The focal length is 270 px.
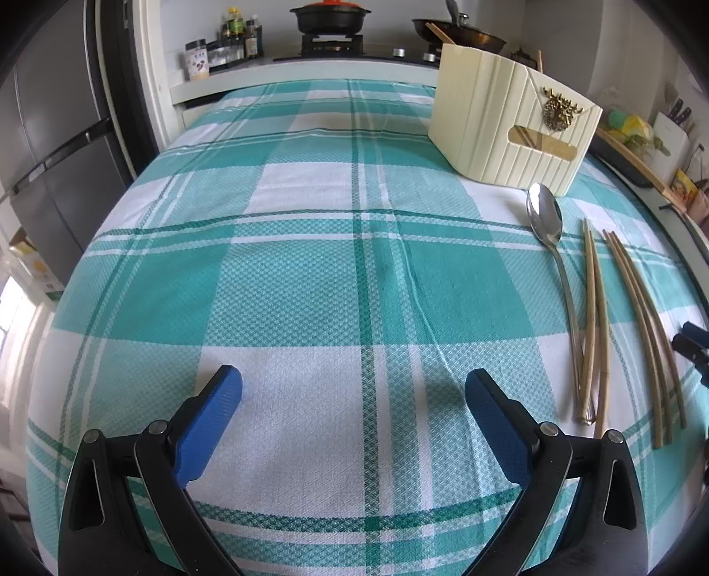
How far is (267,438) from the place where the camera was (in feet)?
0.317

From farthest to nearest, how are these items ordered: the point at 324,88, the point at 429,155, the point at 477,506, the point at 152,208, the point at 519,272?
the point at 324,88 > the point at 429,155 > the point at 152,208 > the point at 519,272 > the point at 477,506

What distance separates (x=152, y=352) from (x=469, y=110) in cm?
29.2

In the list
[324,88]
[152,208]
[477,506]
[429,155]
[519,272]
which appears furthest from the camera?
[324,88]

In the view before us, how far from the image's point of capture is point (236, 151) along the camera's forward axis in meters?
0.247

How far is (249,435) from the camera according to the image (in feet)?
0.317

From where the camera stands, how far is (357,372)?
0.117 metres

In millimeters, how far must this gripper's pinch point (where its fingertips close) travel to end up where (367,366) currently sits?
14

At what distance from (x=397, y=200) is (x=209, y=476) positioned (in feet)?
0.676

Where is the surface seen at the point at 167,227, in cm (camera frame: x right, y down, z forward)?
(-14.2, -5.1, 17.2)

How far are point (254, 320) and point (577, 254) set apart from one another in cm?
25.2

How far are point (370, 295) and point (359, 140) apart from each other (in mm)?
205

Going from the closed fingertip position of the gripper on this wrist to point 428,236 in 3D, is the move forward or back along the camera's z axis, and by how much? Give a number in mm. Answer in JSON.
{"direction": "forward", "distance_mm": 41}

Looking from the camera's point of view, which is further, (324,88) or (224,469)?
(324,88)

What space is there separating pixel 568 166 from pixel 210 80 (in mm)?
703

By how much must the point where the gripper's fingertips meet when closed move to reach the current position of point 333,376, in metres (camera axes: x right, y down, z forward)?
(-0.008, 0.001, -0.015)

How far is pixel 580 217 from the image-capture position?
217mm

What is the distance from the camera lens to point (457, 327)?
0.434ft

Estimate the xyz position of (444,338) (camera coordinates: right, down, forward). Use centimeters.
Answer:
(4.5, 2.2, 12.8)

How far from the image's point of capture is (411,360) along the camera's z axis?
120 millimetres

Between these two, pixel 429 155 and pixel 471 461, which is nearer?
pixel 471 461

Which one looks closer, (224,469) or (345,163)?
(224,469)

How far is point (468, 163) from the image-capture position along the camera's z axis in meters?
0.217

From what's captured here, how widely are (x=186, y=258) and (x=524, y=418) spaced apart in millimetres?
194

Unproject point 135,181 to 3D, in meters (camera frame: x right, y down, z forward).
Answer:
(-0.251, -0.130, 0.223)

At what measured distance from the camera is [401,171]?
0.734 ft

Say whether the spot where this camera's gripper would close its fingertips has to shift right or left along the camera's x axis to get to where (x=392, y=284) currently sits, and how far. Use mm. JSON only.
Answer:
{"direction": "right", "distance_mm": 22}
